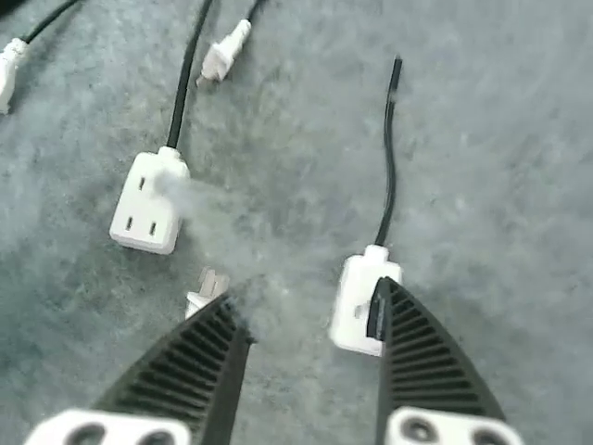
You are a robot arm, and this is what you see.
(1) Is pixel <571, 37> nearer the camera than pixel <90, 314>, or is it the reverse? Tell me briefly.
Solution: Going with pixel <90, 314>.
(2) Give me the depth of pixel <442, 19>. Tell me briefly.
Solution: That's 29.7 centimetres.
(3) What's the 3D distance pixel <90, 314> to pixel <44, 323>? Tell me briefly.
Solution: Straight line: 2.3 centimetres.
